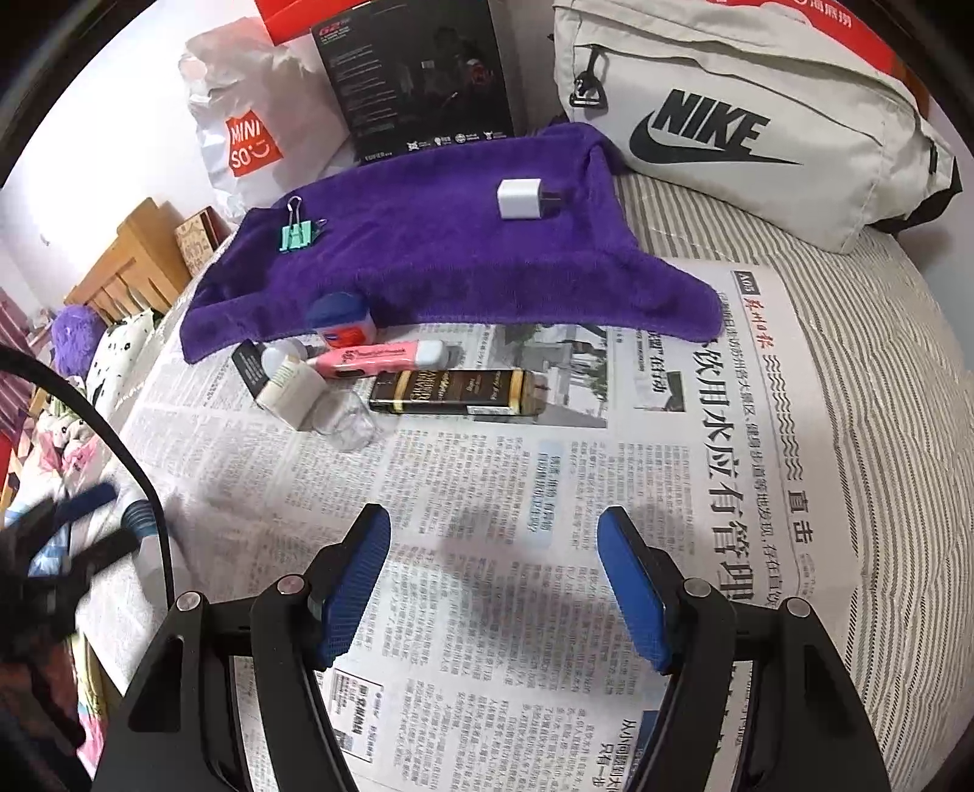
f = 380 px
If y coordinates were measured upward from the bottom edge of the photo, which of the white charger cube at x=522, y=198 or the small white bottle at x=276, y=359 would have the smaller y?
Answer:
the small white bottle
If I put my fingers on the left side of the blue-lidded jar, from the camera's view, are they between the blue-lidded jar and the white charger cube at x=522, y=198?
Answer:
no
With x set to the white charger cube at x=522, y=198's center column, would img[:, :x] contain the green binder clip's center?
Answer:
yes
Suppose a fan blew on the blue-lidded jar from the side that faces the centre of the picture. Which way would it get pushed, left or right?
Answer:
left
To touch the green binder clip, would the camera have to travel farther than the small white bottle at x=276, y=359 is from it?
Answer:
yes
